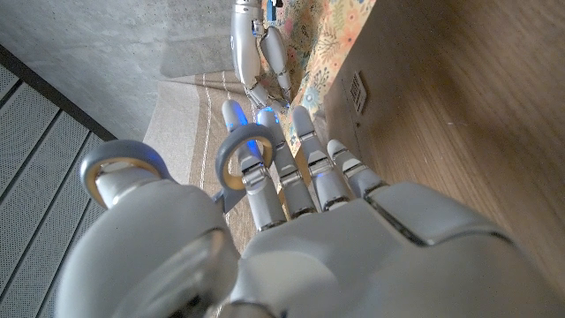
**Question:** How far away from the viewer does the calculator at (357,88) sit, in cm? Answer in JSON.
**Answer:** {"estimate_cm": 46.0}

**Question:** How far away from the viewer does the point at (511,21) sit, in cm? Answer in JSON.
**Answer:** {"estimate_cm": 15.0}

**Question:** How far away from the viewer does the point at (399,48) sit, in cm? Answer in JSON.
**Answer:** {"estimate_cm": 29.5}

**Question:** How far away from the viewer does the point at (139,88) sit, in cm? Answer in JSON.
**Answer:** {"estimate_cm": 116.9}

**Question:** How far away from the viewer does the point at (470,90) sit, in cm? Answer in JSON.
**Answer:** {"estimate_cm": 18.6}

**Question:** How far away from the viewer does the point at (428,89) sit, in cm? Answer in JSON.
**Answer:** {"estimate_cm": 24.0}

